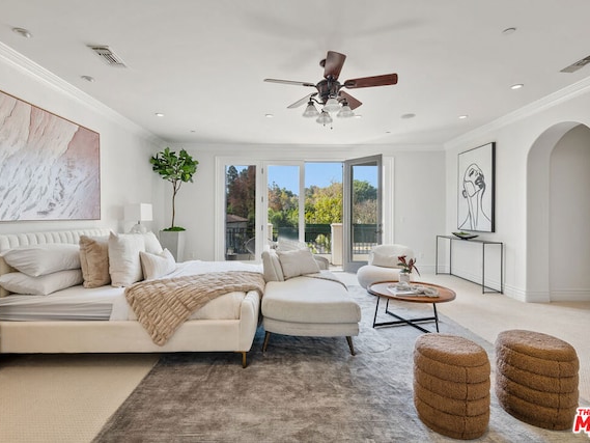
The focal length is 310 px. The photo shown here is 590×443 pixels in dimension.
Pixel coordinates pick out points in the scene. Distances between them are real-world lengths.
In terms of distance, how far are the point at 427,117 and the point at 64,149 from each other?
4.75 m

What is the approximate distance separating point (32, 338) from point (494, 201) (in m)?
5.93

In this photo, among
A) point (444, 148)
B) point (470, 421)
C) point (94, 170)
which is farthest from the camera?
point (444, 148)

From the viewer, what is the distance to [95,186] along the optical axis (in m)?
3.93

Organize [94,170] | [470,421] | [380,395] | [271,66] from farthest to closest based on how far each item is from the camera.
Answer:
[94,170]
[271,66]
[380,395]
[470,421]

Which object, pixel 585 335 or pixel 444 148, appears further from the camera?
pixel 444 148

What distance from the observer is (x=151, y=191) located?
18.6ft

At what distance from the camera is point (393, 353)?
2.69 meters

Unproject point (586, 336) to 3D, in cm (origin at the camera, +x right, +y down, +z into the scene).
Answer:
(290, 115, 312)

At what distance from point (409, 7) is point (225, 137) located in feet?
13.5

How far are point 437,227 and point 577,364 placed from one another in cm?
499

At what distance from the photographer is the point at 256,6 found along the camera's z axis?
212 centimetres

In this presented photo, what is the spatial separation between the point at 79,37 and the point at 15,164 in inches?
50.2

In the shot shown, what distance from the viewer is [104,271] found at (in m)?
2.82

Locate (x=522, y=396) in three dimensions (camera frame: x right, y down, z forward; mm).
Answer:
(1317, 1017, 1815)

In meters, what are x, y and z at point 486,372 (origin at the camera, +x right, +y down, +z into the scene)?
(1.03, 0.82, 1.68)

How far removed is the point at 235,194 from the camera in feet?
20.8

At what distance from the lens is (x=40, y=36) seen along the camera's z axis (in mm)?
2467

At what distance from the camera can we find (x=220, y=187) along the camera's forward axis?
20.5ft

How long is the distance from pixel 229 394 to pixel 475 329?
8.67 feet

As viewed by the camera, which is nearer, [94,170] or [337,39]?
[337,39]

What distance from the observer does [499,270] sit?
4.91m

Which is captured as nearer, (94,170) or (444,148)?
(94,170)
